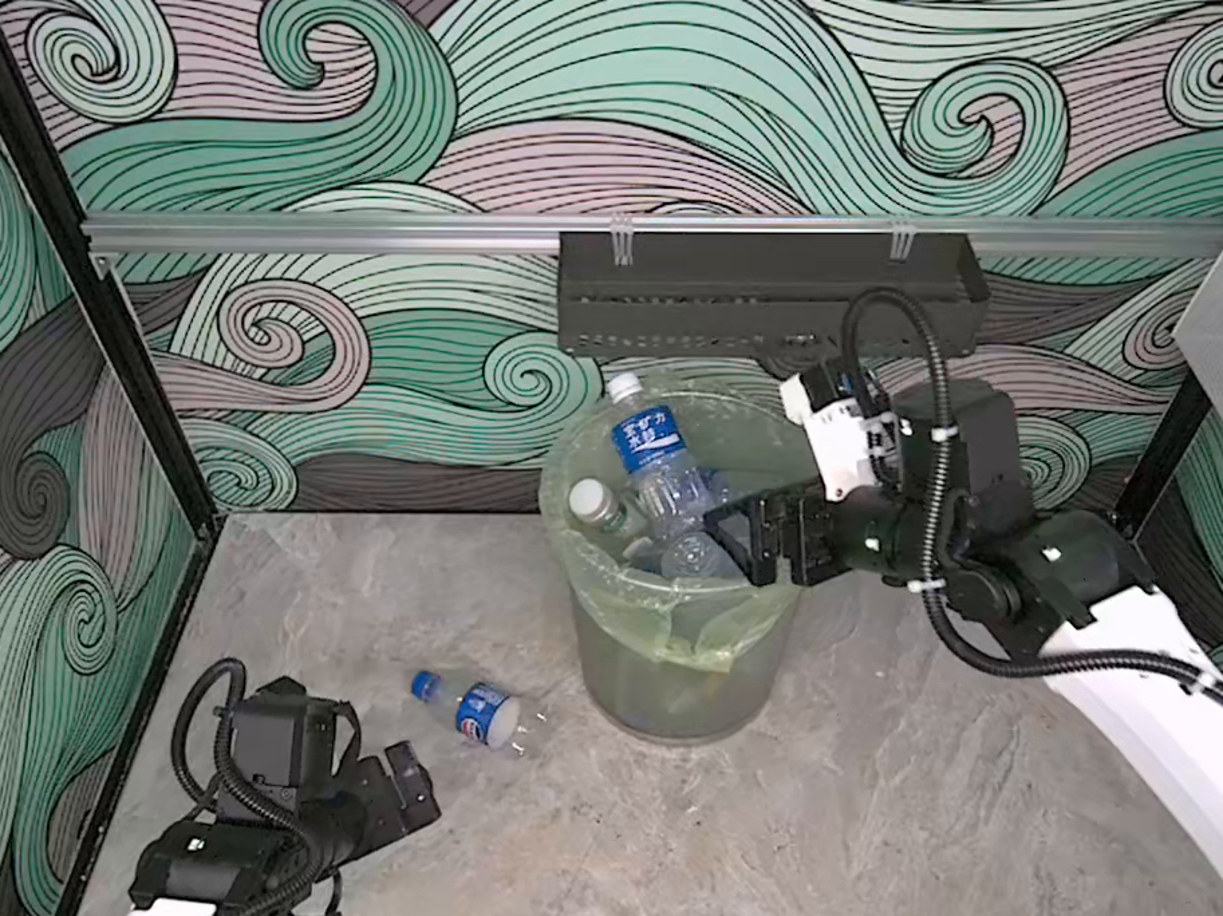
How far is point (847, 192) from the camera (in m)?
0.953
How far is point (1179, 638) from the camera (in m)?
0.501
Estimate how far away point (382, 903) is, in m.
0.915
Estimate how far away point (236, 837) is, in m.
0.556
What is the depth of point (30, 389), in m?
0.924
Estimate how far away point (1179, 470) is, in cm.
117.1
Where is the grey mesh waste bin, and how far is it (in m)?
(644, 690), 0.965 m
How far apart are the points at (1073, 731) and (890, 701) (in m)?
0.191
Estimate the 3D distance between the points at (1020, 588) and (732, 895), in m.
0.497
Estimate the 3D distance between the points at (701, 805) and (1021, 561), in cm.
52.7
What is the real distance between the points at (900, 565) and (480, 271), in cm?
60.6
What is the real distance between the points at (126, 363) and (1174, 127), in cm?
108.1
